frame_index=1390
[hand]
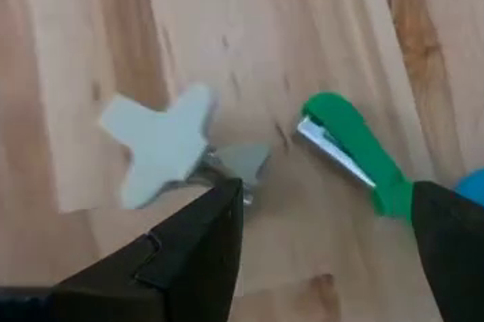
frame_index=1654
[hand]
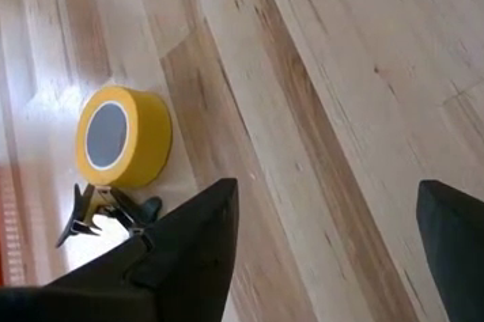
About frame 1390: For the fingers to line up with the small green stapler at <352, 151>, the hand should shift 11mm to the right.
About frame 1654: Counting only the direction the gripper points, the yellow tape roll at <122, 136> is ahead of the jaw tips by 140mm.
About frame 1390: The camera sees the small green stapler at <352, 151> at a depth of 152mm.
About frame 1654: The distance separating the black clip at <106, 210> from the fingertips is 196mm.
